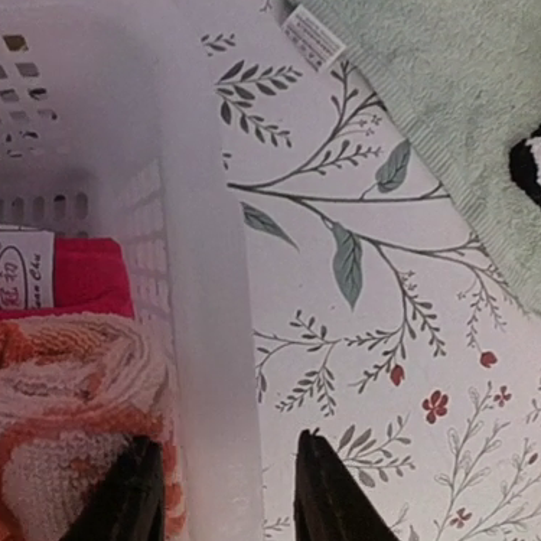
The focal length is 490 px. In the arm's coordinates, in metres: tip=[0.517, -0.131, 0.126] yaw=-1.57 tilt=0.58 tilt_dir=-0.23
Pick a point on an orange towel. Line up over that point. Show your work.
Orange towel: pixel (31, 446)
Going straight down, the gripper lands at: (221, 435)
Offset right in the image: about -0.039 m
Offset up in the image: about 0.005 m (measured in the arm's xy plane; from this camera angle, the point appears below the landing spot)
Image right, in the arm's axes = (cos(yaw), sin(yaw)) = (cos(-1.57), sin(-1.57)) = (0.001, -1.000)
Image up, in the arm's axes = (-sin(yaw), cos(yaw)) = (1.000, 0.001)
Move = offset right * image right + offset up * image up = -0.039 * (0.001, -1.000) + 0.005 * (1.000, 0.001) = (0.005, 0.039) m
Goal = tip + move = (0.517, -0.131) + (0.005, 0.039) = (0.522, -0.092) m
Length of the move = sqrt(0.005^2 + 0.039^2) = 0.039 m
Lined up before moving (within 0.02 m)? 0.039 >= 0.02, so no
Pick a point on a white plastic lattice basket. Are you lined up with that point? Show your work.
White plastic lattice basket: pixel (196, 201)
Going straight down, the gripper lands at: (221, 435)
Offset right in the image: about -0.005 m
Offset up in the image: about 0.055 m
Image right, in the arm's axes = (cos(yaw), sin(yaw)) = (cos(-1.57), sin(-1.57)) = (0.001, -1.000)
Image up, in the arm's axes = (-sin(yaw), cos(yaw)) = (1.000, 0.001)
Move = offset right * image right + offset up * image up = -0.005 * (0.001, -1.000) + 0.055 * (1.000, 0.001) = (0.055, 0.005) m
Goal = tip + move = (0.517, -0.131) + (0.055, 0.005) = (0.572, -0.126) m
Length of the move = sqrt(0.055^2 + 0.005^2) = 0.055 m
Lined up (within 0.02 m)? 0.055 >= 0.02, so no
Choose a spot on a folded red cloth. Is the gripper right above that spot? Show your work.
Folded red cloth: pixel (81, 280)
Going straight down, the gripper lands at: (221, 435)
Offset right in the image: about -0.038 m
Offset up in the image: about 0.035 m
Image right, in the arm's axes = (cos(yaw), sin(yaw)) = (cos(-1.57), sin(-1.57)) = (0.001, -1.000)
Image up, in the arm's axes = (-sin(yaw), cos(yaw)) = (1.000, 0.001)
Move = offset right * image right + offset up * image up = -0.038 * (0.001, -1.000) + 0.035 * (1.000, 0.001) = (0.035, 0.038) m
Goal = tip + move = (0.517, -0.131) + (0.035, 0.038) = (0.552, -0.093) m
Length of the move = sqrt(0.035^2 + 0.038^2) = 0.052 m
Lined up (within 0.02 m)? 0.052 >= 0.02, so no
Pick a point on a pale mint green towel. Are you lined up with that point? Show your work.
Pale mint green towel: pixel (449, 56)
Going straight down, the gripper lands at: (221, 435)
Offset right in the image: about 0.138 m
Offset up in the image: about 0.150 m
Image right, in the arm's axes = (cos(yaw), sin(yaw)) = (cos(-1.57), sin(-1.57)) = (0.001, -1.000)
Image up, in the arm's axes = (-sin(yaw), cos(yaw)) = (1.000, 0.001)
Move = offset right * image right + offset up * image up = 0.138 * (0.001, -1.000) + 0.150 * (1.000, 0.001) = (0.150, -0.138) m
Goal = tip + move = (0.517, -0.131) + (0.150, -0.138) = (0.667, -0.269) m
Length of the move = sqrt(0.150^2 + (-0.138)^2) = 0.204 m
Lined up (within 0.02 m)? 0.204 >= 0.02, so no
